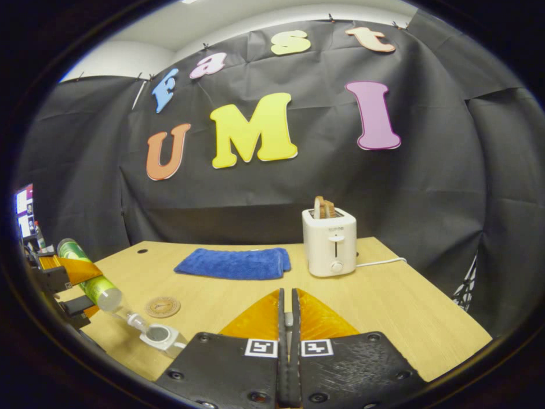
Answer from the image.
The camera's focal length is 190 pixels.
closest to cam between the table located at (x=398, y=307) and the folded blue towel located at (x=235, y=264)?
The table.
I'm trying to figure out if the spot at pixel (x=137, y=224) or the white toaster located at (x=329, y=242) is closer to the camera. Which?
The white toaster located at (x=329, y=242).
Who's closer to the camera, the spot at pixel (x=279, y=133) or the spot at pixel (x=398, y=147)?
The spot at pixel (x=398, y=147).
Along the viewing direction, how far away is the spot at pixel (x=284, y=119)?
Roughly 601 mm.
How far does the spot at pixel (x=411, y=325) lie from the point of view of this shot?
Roughly 177 mm.
